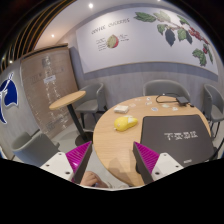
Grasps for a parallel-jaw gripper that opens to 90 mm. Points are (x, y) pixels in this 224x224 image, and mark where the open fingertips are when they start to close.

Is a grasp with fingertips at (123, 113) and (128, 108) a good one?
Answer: Yes

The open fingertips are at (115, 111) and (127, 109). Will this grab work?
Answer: No

